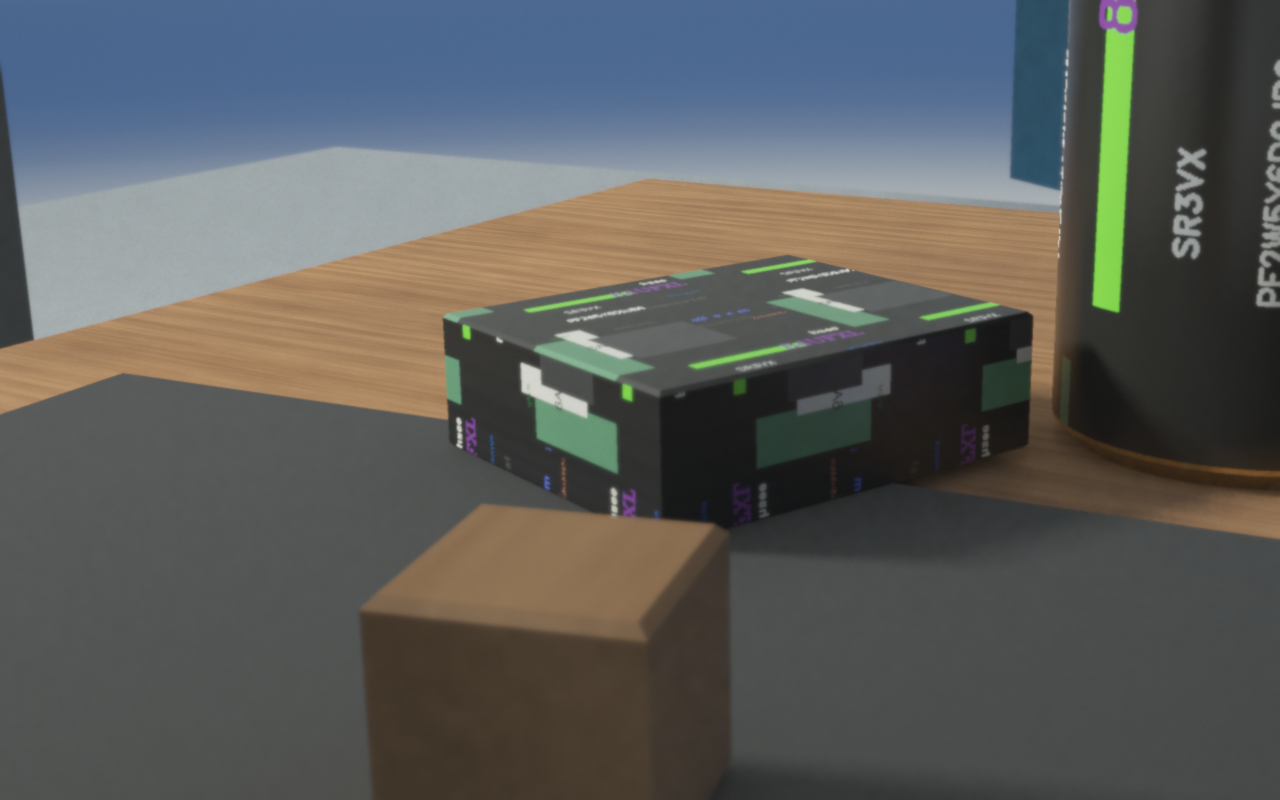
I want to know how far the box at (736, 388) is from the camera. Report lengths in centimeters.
29.3cm
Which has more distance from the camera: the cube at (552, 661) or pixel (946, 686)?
Pixel (946, 686)
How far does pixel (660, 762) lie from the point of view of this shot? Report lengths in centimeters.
18.8cm
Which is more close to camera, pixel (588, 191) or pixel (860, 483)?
Pixel (860, 483)
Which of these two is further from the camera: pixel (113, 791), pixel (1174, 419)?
Pixel (1174, 419)
